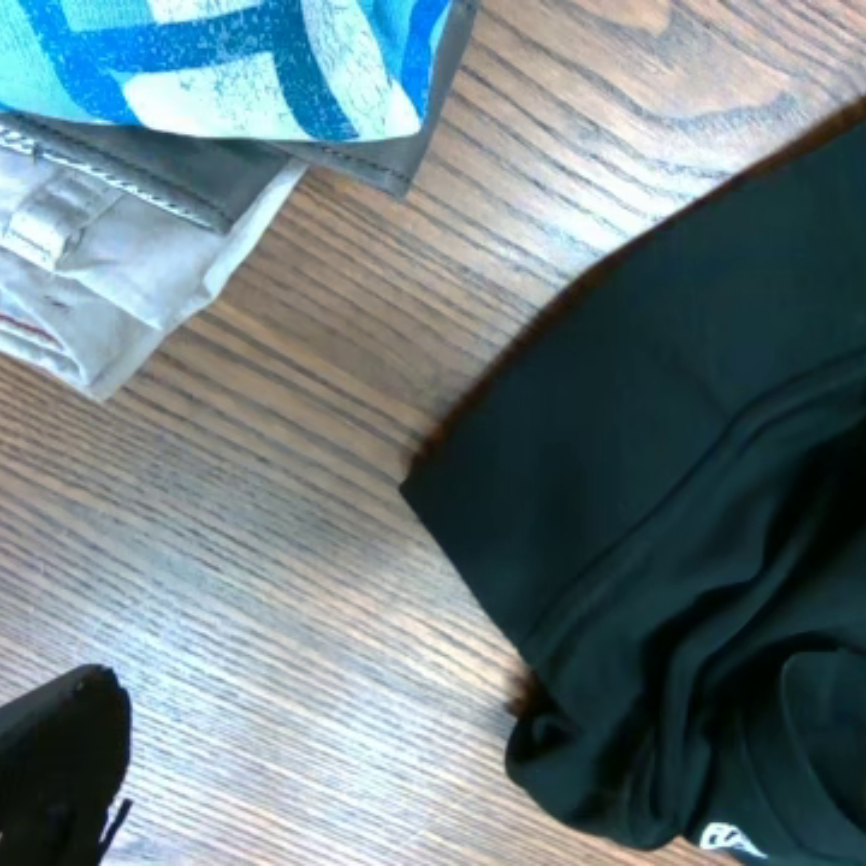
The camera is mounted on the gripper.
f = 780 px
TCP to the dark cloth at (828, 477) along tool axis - 116 mm
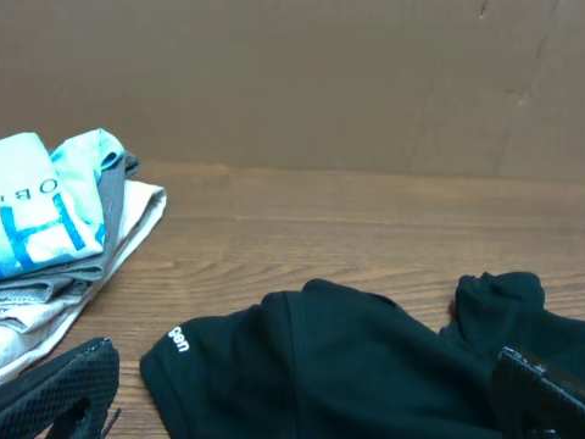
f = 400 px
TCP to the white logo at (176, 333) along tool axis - 144 mm
